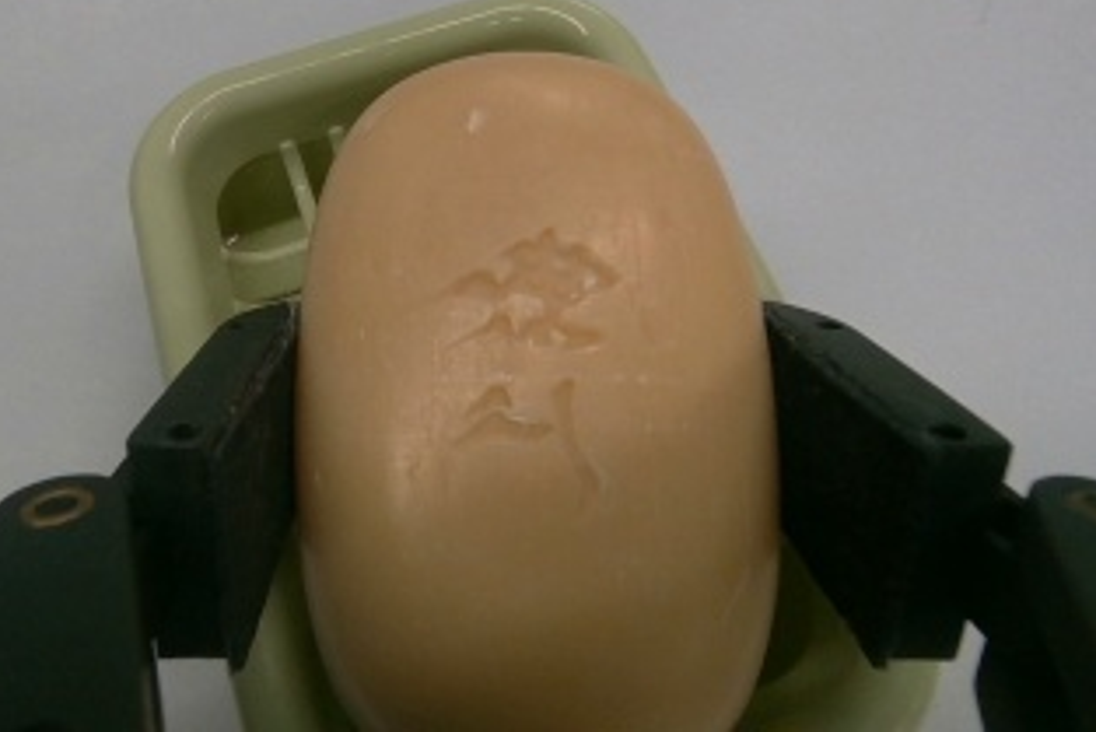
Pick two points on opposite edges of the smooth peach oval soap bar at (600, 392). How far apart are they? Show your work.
Physical size ≈ 5.1 cm
Edge pixels: (299, 392), (768, 392)
Apparent size = 768 - 299 = 469 px
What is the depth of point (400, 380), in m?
0.07
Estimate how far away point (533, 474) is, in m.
0.07
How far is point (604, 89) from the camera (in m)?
0.09
